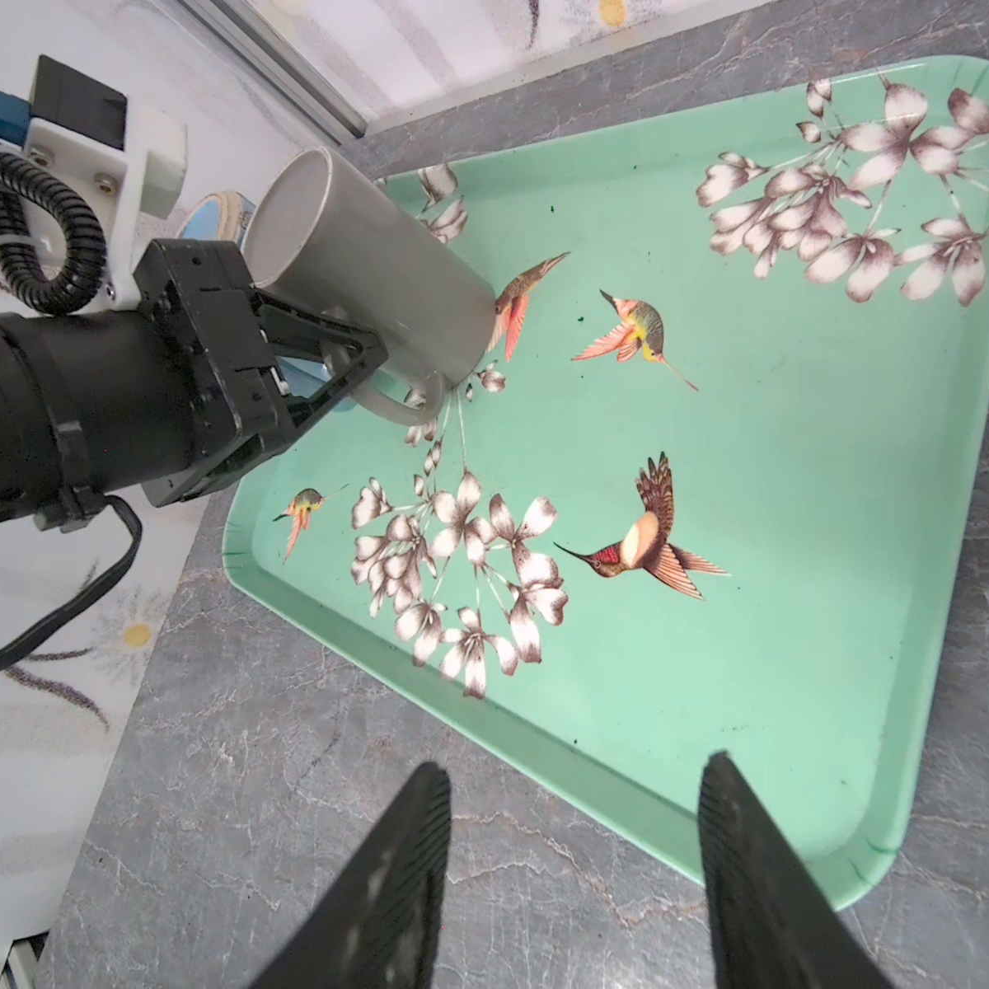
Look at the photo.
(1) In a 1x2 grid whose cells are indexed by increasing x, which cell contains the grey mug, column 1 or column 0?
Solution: Column 0.
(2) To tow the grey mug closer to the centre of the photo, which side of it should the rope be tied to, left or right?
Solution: Right.
